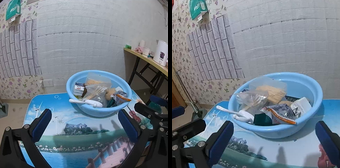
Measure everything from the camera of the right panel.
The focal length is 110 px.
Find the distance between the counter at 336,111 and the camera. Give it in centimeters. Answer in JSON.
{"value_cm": 25.6}
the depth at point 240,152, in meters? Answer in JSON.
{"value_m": 0.240}
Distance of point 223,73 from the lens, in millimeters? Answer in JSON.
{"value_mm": 1027}
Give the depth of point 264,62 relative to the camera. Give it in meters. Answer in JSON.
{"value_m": 0.817}
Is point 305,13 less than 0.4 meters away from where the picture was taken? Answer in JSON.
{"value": false}
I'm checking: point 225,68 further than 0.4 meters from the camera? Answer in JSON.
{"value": true}
